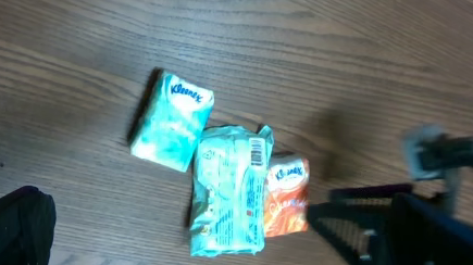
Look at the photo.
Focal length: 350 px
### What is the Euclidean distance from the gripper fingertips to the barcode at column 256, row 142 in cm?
~24cm.

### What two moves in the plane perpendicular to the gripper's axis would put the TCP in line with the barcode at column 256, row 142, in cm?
4cm to the right, 12cm down.

